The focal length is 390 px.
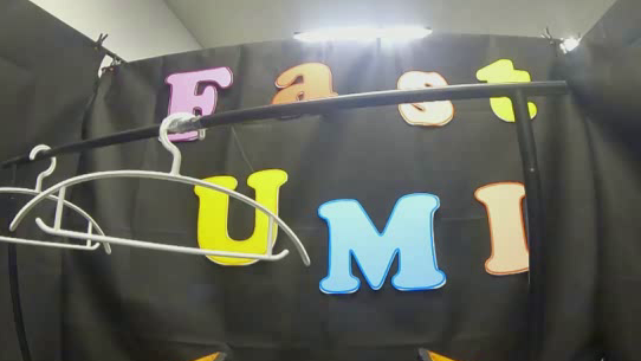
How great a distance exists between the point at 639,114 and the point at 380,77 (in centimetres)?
83.1

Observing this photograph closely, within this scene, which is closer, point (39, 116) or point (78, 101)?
point (39, 116)

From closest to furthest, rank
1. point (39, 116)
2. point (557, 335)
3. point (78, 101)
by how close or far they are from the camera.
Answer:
point (557, 335) → point (39, 116) → point (78, 101)

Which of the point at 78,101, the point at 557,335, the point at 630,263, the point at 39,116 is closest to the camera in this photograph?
the point at 630,263

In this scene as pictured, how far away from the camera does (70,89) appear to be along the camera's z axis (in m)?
1.18

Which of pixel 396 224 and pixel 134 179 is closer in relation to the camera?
pixel 396 224

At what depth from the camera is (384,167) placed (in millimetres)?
1084

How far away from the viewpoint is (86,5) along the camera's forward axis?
2014mm

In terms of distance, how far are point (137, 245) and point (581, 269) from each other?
3.408 feet

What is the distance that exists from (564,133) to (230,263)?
109.1cm

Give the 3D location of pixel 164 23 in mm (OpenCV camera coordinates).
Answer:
(-1385, -1614, 2919)

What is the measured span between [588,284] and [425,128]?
28.26 inches

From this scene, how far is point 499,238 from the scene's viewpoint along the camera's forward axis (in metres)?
0.95

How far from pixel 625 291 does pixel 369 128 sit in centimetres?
90.8

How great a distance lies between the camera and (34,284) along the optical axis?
895 mm

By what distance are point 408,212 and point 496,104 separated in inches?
20.84

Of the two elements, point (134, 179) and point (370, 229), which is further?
point (134, 179)

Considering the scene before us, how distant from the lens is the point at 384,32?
4.452ft

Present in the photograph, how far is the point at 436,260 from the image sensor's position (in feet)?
3.14

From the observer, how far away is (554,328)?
82.3 cm

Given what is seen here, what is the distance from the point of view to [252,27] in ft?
10.61

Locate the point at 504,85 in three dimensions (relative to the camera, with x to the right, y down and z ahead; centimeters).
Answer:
(19.2, -11.5, 35.3)

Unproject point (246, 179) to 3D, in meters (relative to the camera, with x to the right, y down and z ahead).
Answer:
(-0.223, -0.005, 1.123)
